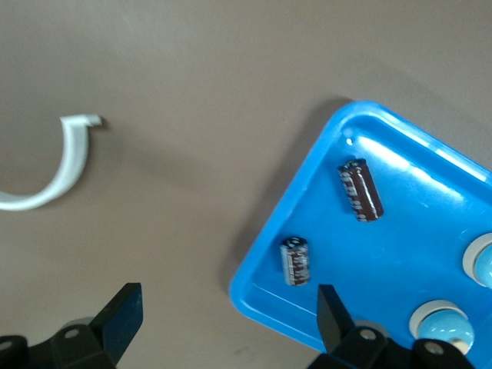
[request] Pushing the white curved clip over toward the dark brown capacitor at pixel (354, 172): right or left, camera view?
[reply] right
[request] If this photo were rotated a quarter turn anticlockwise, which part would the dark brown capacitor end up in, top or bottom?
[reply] top
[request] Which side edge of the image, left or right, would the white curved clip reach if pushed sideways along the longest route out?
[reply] right
